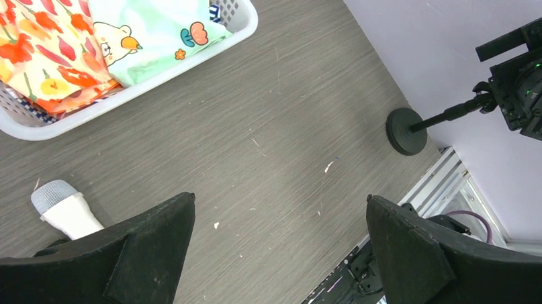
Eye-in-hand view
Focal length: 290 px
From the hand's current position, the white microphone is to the left.
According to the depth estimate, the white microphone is 34.4 cm from the camera.
